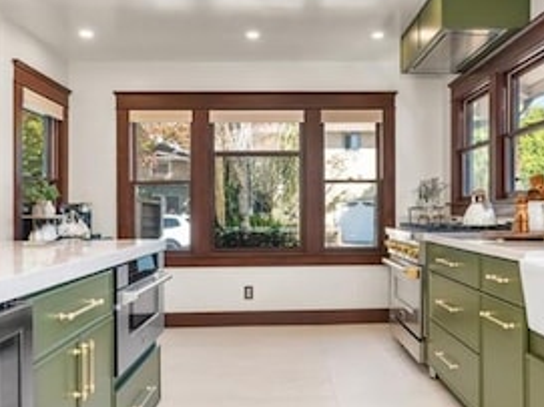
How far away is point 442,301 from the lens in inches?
136

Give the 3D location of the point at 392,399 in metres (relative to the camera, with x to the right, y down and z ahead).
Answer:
(0.71, 1.15, 3.37)

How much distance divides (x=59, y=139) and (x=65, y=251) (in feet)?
11.8

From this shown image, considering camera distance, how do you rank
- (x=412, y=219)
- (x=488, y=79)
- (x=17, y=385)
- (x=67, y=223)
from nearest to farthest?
(x=17, y=385) < (x=67, y=223) < (x=488, y=79) < (x=412, y=219)

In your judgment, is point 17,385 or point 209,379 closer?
point 17,385

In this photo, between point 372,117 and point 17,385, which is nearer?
point 17,385

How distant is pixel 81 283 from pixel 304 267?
3.90 meters

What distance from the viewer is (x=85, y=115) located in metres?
5.80

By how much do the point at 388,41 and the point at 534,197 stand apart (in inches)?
87.9

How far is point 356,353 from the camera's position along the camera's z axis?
449 centimetres

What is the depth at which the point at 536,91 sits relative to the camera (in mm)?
3939

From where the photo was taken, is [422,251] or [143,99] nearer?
[422,251]

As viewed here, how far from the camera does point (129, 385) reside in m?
2.53

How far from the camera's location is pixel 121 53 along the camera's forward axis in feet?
18.1

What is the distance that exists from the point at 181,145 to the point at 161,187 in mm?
470

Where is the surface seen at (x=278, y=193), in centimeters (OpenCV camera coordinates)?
(8, -10, 584)

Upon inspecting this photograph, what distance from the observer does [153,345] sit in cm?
303

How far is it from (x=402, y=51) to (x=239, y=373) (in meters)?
2.88

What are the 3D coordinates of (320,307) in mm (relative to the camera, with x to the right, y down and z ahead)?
(487, 1023, 5678)

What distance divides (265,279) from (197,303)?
698 mm

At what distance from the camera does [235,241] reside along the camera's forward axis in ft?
19.1

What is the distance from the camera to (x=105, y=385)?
218 centimetres

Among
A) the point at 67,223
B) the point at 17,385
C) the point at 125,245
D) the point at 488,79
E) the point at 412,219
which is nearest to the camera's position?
the point at 17,385
